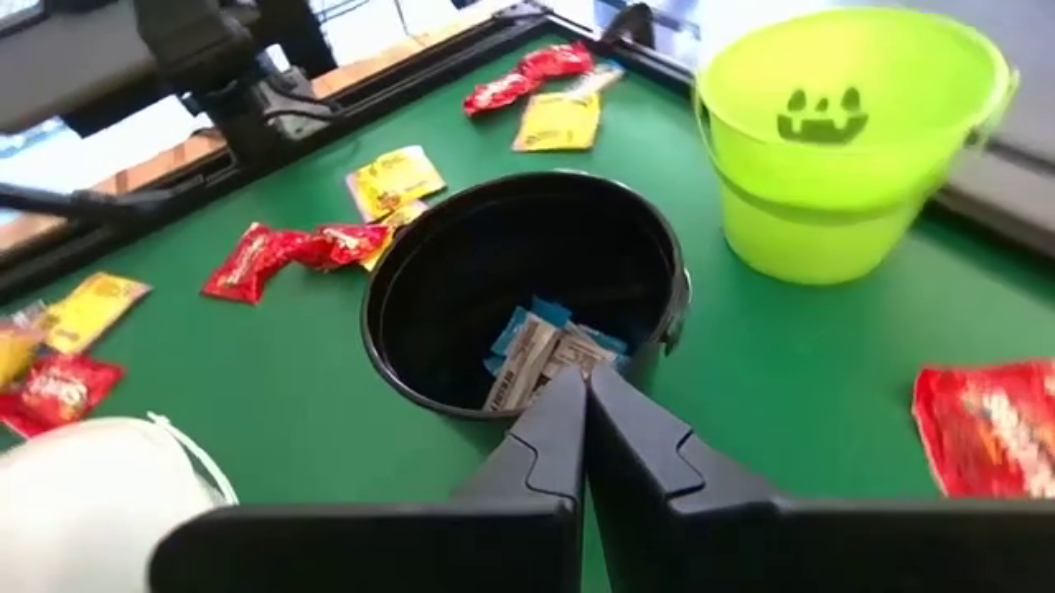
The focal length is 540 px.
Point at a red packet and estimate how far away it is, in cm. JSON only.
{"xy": [983, 409], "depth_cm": 26.7}
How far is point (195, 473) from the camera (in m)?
0.213
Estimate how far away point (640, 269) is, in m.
0.286
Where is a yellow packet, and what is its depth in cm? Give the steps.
Position in the image: (398, 180)
Edges: (355, 199), (431, 163)
Apparent span = √((431 − 355)² + (199 − 163)²) = 84 px
Real span ≈ 7.8 cm
Distance = focal length × real span / apparent span = 540 × 7.8 / 84 = 50.1 cm
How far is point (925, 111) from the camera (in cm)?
32.0
